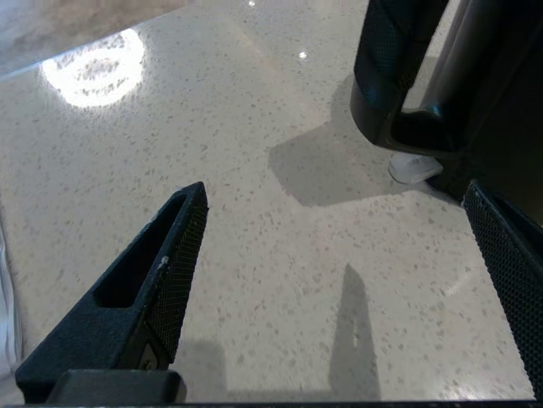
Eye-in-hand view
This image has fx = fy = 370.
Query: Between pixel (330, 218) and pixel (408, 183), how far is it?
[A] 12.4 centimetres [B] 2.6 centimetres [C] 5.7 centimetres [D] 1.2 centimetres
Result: C
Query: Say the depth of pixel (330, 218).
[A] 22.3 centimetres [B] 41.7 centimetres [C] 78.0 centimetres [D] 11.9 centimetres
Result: A
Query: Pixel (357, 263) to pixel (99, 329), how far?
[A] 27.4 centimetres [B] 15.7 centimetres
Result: B
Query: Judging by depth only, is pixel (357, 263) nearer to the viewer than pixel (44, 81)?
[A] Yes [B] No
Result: A
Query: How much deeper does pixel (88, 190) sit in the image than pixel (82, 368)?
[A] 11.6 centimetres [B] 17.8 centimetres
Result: B
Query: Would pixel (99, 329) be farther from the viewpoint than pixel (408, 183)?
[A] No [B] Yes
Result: A
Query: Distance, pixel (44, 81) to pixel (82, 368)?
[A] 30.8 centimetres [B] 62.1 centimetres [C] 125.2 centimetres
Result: A
